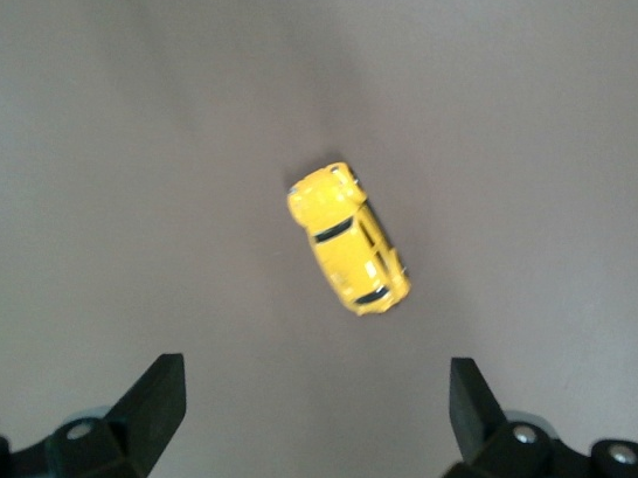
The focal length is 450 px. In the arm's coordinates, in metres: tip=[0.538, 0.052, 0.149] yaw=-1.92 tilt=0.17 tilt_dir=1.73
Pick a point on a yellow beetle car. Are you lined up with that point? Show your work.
Yellow beetle car: pixel (362, 267)
Where the gripper would land: (359, 262)
Gap right in the image ≈ 0.002 m
Gap up in the image ≈ -0.003 m
Image right, in the arm's axes = (cos(yaw), sin(yaw)) = (cos(-1.92), sin(-1.92)) = (-0.342, -0.940)
Image up, in the arm's axes = (-sin(yaw), cos(yaw)) = (0.940, -0.342)
Move = gap right × image right + gap up × image up = 0.002 × (-0.342, -0.940) + (-0.003) × (0.940, -0.342) = (-0.004, -0.001) m
Target = tip + move = (0.538, 0.052) + (-0.004, -0.001) = (0.534, 0.051) m
Length of the move = √((-0.004)² + (-0.001)²) = 0.004 m
Lined up (within 0.02 m)? 0.004 < 0.02, so yes
